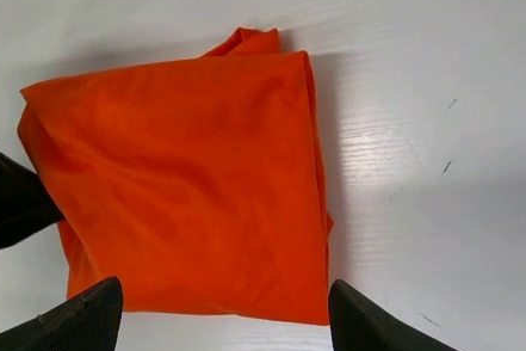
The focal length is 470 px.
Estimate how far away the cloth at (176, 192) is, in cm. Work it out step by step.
Physical size ≈ 17.3 cm
Opposite edges: (160, 63), (192, 313)
Apparent size = √((192 − 160)² + (313 − 63)²) = 252 px
Distance = focal length × physical size / apparent size = 470 × 17.3 / 252 = 32.3 cm
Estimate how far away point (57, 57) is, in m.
0.392
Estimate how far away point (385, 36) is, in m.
0.278
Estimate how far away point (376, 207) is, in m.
0.299
